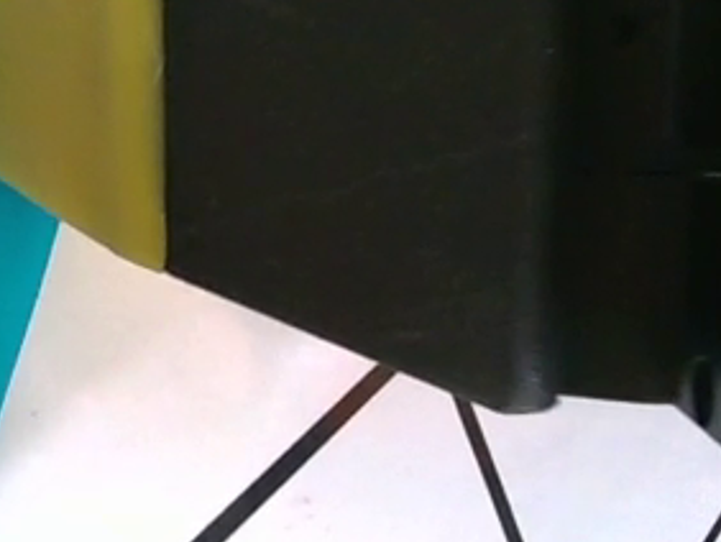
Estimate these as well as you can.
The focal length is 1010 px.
[request] What is the true 3D distance from the spot at pixel (x=111, y=456) to the spot at pixel (x=476, y=136)?
A: 70mm
B: 148mm
[reply] A
[request] What's nearer the camera in this picture, the spot at pixel (x=476, y=136) or the spot at pixel (x=203, y=313)?
A: the spot at pixel (x=476, y=136)
B: the spot at pixel (x=203, y=313)
[reply] A
[request] Depth check: is the spot at pixel (x=318, y=39) in front of the spot at pixel (x=65, y=520) from the camera's point of view?
A: No
B: Yes
[reply] B
[request] Estimate the true distance between the spot at pixel (x=65, y=520) and the spot at pixel (x=318, y=39).
A: 72mm
B: 103mm
[reply] A
[request] Depth estimate for the spot at pixel (x=244, y=26), please.
A: 83mm
B: 166mm
C: 117mm
D: 234mm
[reply] A
[request] Estimate depth: the spot at pixel (x=129, y=208).
A: 86mm
B: 315mm
C: 165mm
[reply] A
[request] Camera distance of the spot at pixel (x=111, y=456)?
A: 74mm
B: 219mm
C: 375mm
D: 127mm
[reply] D
